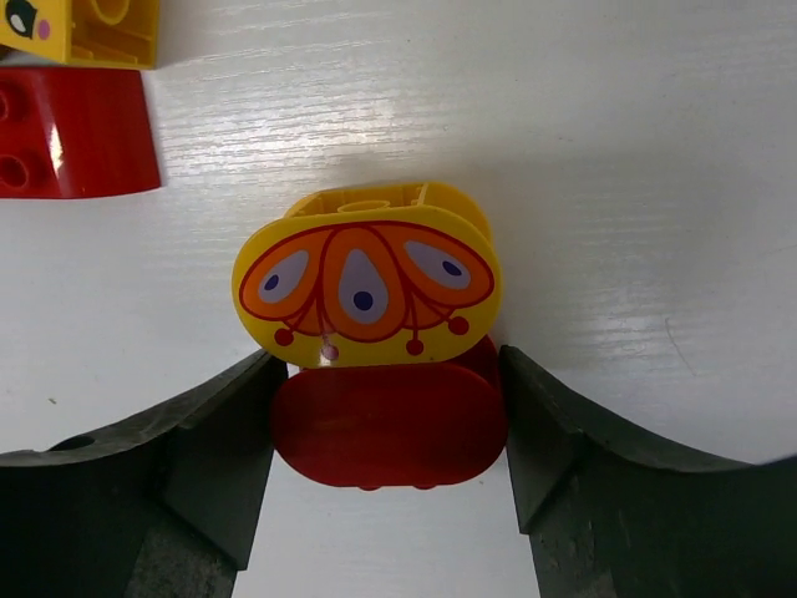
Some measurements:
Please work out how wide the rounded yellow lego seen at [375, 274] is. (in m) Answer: From the image, the width of the rounded yellow lego seen at [375, 274] is estimated at 0.061 m.
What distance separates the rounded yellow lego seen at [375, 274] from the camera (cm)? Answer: The z-distance from the camera to the rounded yellow lego seen at [375, 274] is 10.9 cm.
